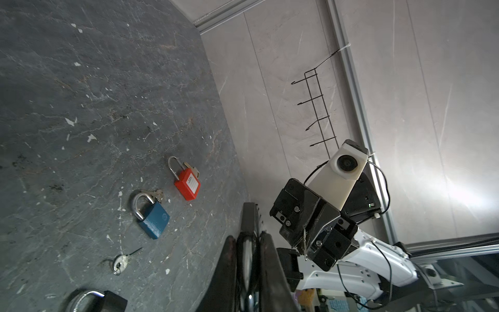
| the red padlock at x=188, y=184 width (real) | 0.039 m |
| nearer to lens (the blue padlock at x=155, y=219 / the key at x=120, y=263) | the key |
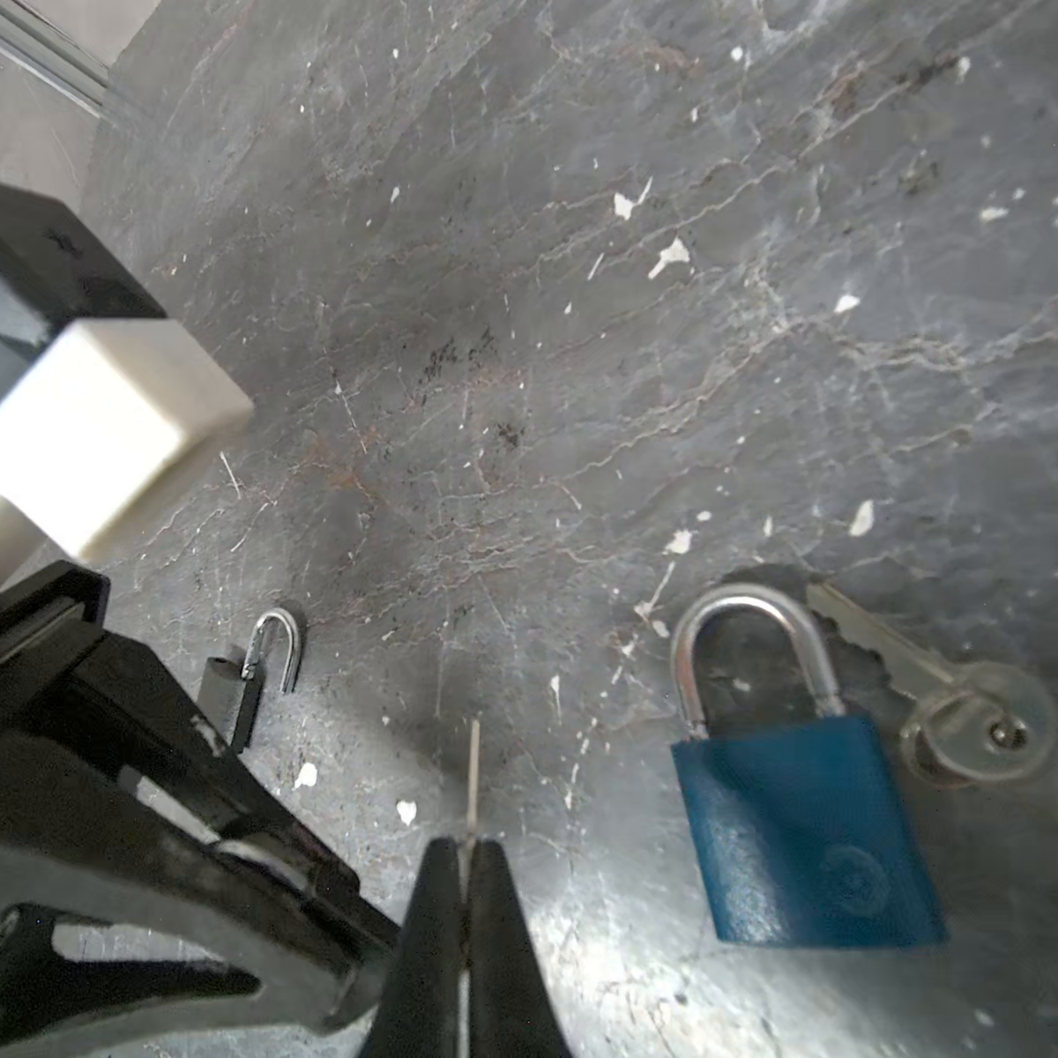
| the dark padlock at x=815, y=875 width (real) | 0.036 m |
